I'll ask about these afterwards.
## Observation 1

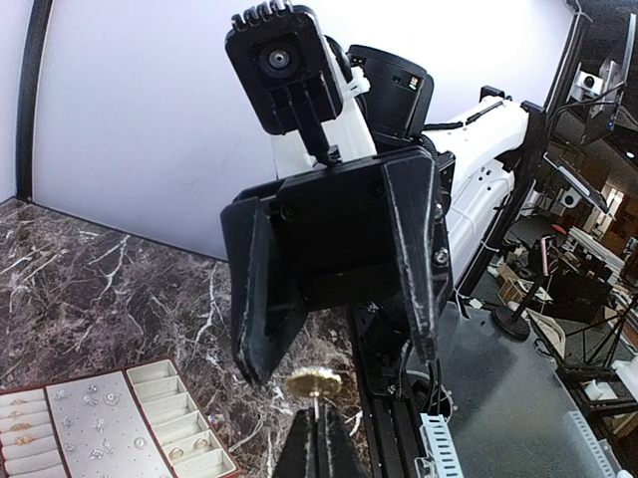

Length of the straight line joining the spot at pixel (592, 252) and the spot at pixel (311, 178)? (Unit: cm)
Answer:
403.6
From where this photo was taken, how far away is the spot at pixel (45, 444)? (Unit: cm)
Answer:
20.0
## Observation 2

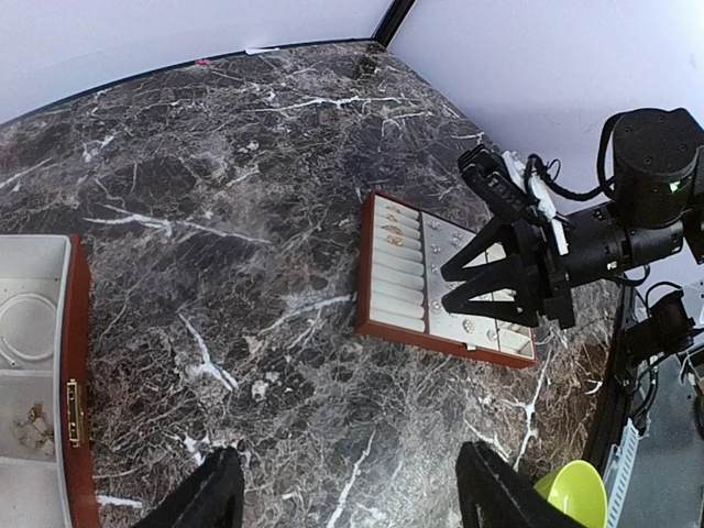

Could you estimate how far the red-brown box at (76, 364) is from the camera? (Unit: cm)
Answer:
19.1
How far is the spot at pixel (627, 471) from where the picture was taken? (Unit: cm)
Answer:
37.2
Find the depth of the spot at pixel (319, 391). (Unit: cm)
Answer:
28.6
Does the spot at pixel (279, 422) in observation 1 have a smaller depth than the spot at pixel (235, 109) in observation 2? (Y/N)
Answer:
Y
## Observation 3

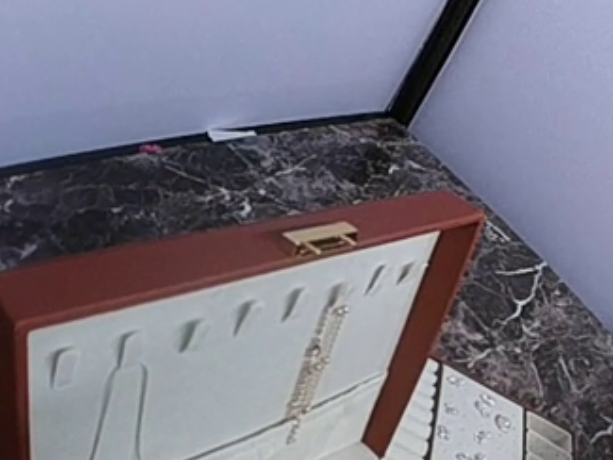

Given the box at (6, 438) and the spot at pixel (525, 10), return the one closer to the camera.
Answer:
box at (6, 438)
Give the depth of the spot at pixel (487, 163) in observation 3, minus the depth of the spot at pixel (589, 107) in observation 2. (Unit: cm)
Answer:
36.3
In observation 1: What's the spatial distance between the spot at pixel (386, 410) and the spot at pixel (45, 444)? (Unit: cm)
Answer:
39.4
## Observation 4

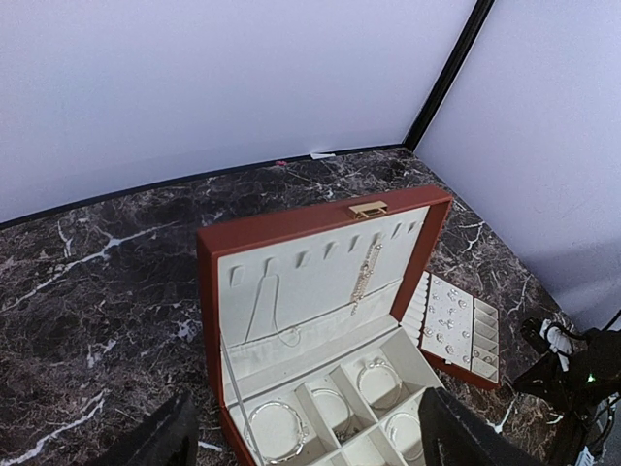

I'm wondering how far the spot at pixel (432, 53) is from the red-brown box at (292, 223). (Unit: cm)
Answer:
71.1
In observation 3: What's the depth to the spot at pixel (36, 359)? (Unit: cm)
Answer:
18.8
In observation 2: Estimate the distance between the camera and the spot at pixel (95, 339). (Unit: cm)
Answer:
23.1
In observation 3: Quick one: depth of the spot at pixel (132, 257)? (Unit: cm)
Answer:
20.2
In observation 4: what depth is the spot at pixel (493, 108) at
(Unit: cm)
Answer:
70.1
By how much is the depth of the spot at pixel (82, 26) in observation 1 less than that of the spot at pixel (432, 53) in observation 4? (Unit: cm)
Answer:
22.7
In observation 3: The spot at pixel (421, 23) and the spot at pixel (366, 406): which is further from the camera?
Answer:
spot at pixel (421, 23)
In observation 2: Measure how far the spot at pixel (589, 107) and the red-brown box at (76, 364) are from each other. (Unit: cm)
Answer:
80.5
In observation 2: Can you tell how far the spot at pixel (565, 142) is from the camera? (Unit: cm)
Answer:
61.8
